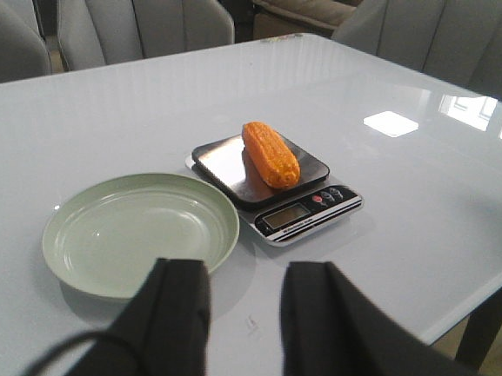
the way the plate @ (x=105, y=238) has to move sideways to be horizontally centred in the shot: right.
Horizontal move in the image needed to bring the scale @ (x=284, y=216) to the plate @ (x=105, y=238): left.
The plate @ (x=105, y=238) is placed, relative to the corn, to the left in this shot.
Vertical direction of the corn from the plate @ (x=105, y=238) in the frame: up
